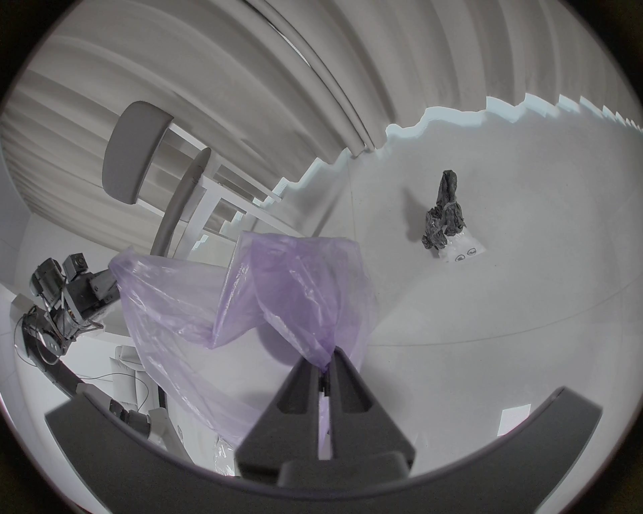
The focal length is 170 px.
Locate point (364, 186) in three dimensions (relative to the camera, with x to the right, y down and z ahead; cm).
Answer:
(15.6, -25.0, 58.4)

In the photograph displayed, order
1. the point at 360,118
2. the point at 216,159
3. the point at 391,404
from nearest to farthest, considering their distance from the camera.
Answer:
the point at 391,404
the point at 360,118
the point at 216,159

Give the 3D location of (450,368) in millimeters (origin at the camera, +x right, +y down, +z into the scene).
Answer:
(287, 248, 287)

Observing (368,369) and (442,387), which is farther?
(368,369)

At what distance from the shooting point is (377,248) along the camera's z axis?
1.604 ft

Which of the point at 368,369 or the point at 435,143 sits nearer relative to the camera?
the point at 368,369

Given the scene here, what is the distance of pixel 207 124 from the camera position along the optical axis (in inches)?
21.26

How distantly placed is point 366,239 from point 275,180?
2.077 ft

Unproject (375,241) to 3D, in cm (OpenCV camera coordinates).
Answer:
(16.2, -4.6, 49.9)

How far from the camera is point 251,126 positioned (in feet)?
1.749

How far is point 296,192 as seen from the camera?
0.807 metres

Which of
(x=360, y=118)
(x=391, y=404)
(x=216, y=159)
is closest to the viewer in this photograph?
(x=391, y=404)

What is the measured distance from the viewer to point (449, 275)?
0.355m

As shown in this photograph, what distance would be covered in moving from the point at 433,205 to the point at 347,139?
1.251ft

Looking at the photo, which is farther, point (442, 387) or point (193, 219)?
point (193, 219)

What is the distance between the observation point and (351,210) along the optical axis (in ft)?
1.913

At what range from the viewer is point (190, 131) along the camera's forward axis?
51.4cm

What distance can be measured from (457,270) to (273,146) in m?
0.762

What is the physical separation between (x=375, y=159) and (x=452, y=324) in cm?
59.4

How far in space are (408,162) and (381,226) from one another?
25.7 centimetres

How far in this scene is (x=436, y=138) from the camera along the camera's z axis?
0.463 metres

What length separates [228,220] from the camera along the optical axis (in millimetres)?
1135

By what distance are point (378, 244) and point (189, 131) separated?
858 mm
